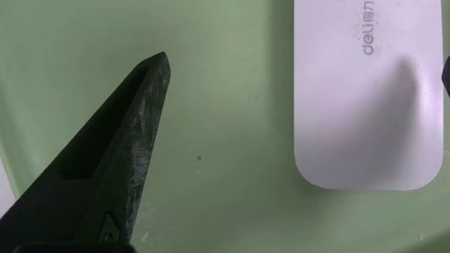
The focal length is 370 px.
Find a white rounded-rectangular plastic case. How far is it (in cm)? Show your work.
Pixel: (368, 33)
Edge pixels: (294, 40), (441, 40)
Span in pixels = 441 - 294 = 147 px
Physical span ≈ 5.9 cm
Depth = focal length * physical span / span in pixels = 370 * 5.9 / 147 = 14.9 cm
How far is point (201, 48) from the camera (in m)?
0.189
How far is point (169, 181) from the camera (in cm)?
18.4
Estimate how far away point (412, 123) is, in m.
0.147
